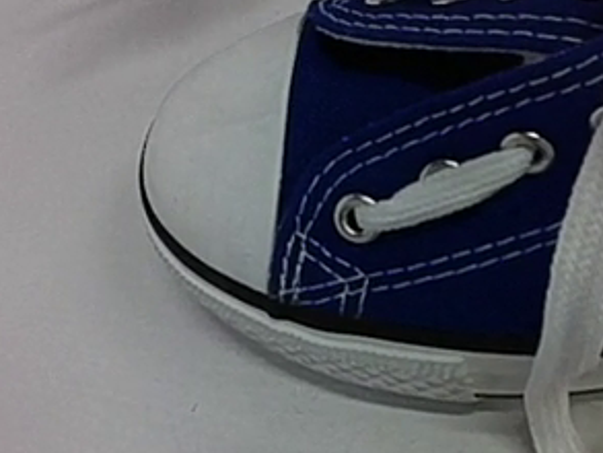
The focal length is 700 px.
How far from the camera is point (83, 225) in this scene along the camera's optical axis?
0.797 feet

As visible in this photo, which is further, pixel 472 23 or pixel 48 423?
pixel 48 423

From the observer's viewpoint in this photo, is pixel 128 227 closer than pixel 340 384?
No

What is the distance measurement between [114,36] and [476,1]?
0.660 feet

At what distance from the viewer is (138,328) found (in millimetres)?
208

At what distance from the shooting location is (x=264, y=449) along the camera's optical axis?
16.8 cm

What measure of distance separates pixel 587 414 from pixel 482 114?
6.4 cm

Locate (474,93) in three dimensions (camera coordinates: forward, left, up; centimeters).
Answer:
(11.3, -2.8, 2.2)

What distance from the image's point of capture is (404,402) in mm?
152

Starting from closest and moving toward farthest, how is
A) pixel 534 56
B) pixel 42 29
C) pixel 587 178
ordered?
1. pixel 587 178
2. pixel 534 56
3. pixel 42 29

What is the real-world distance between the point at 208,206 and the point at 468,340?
63 mm

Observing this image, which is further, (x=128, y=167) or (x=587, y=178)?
(x=128, y=167)

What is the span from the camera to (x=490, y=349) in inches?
4.65

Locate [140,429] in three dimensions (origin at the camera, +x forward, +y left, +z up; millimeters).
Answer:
(193, 47, -57)

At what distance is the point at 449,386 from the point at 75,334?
141 mm

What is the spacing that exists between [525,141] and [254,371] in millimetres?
98

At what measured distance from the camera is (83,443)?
0.205 m

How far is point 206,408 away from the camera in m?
0.182

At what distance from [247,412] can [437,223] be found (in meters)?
0.080

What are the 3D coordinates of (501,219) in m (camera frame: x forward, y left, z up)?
(0.118, -0.034, 0.001)

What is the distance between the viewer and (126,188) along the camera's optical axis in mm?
236

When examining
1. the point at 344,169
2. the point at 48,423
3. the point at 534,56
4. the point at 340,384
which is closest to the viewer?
the point at 534,56

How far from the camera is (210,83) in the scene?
162mm
